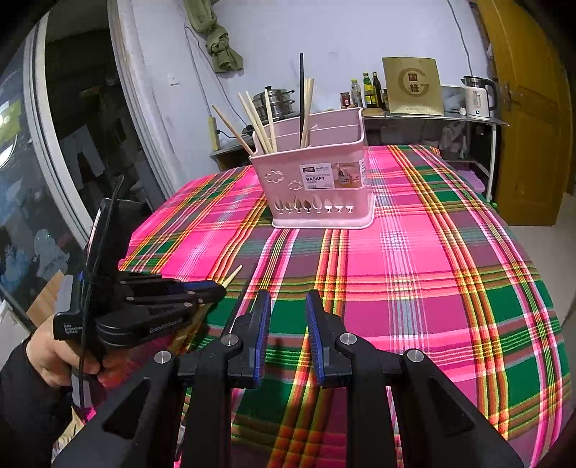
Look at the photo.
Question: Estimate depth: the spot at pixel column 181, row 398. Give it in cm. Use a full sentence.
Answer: In camera coordinates, the spot at pixel column 181, row 398 has a depth of 6.1 cm.

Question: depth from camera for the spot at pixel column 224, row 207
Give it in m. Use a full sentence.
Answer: From the lens, the spot at pixel column 224, row 207 is about 0.442 m away.

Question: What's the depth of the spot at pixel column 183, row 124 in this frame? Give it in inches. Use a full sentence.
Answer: Along the camera's viewing axis, the spot at pixel column 183, row 124 is 43.1 in out.

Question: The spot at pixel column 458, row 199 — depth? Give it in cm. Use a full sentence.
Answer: The spot at pixel column 458, row 199 has a depth from the camera of 25.4 cm.

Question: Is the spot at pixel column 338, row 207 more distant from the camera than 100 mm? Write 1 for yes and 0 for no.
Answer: 1

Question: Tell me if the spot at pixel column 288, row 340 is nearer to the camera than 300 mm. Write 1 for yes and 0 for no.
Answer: 1

